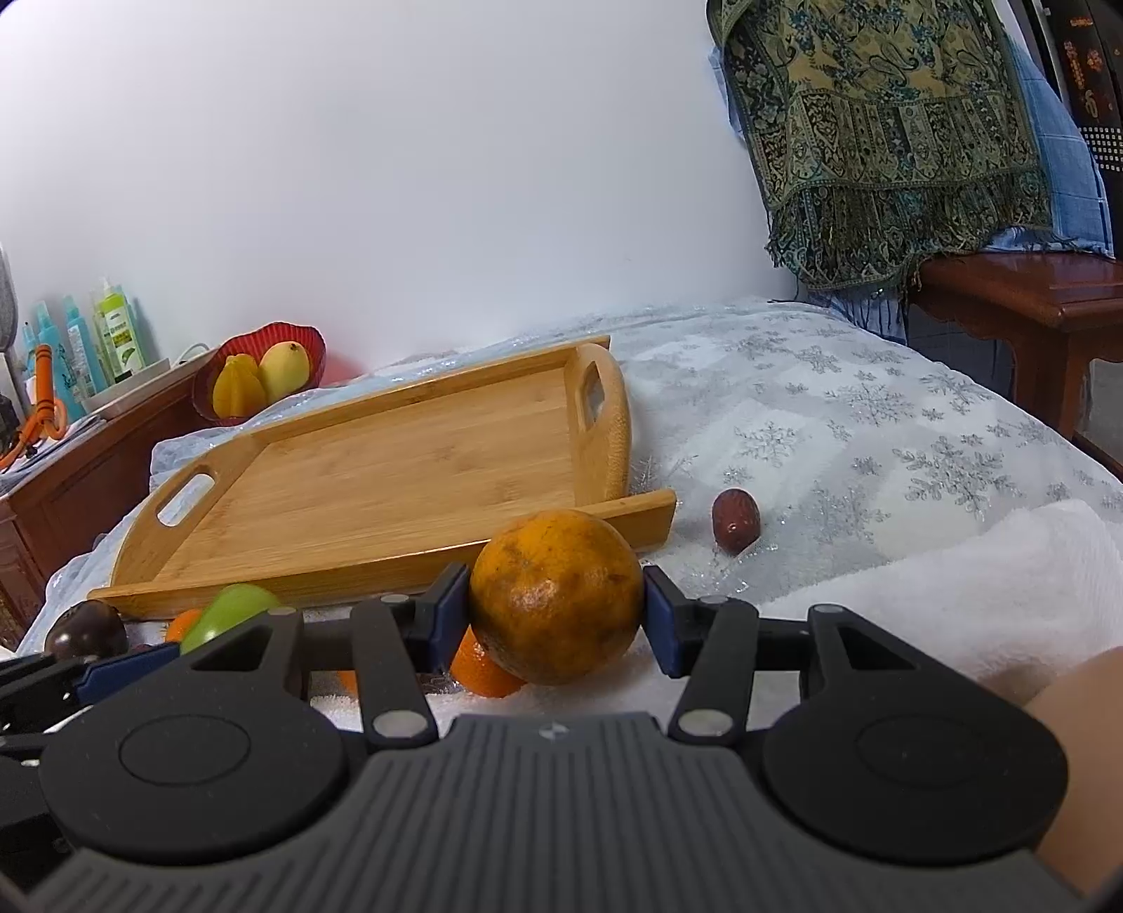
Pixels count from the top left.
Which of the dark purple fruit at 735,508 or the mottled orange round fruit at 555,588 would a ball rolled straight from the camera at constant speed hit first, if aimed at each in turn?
the mottled orange round fruit
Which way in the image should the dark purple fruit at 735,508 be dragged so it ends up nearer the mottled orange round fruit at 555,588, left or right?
left
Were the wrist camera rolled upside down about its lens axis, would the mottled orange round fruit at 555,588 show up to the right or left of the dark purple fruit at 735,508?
right
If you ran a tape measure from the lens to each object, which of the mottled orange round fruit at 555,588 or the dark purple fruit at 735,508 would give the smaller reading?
the mottled orange round fruit
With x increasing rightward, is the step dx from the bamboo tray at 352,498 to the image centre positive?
yes
